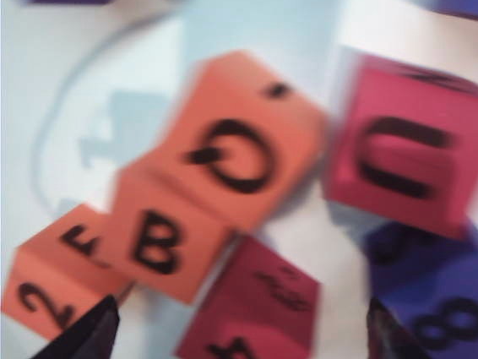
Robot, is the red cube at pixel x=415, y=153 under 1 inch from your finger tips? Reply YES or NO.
NO.
